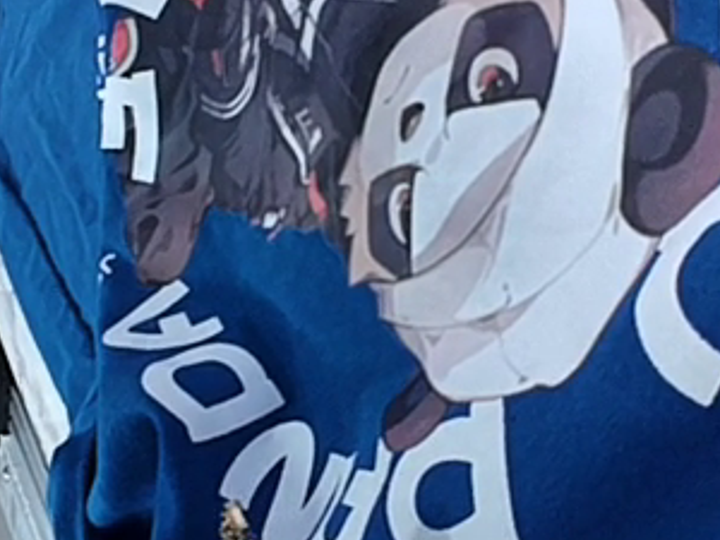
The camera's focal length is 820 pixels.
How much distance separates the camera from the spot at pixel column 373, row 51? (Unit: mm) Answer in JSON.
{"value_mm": 159}

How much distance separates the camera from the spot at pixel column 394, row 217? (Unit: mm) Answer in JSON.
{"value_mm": 156}

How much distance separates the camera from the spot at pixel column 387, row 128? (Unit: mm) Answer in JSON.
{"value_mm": 157}

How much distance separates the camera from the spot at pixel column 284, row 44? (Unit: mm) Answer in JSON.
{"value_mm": 184}

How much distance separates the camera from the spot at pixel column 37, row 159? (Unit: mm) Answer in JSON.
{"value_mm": 354}

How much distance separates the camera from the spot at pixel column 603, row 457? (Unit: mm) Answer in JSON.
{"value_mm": 115}

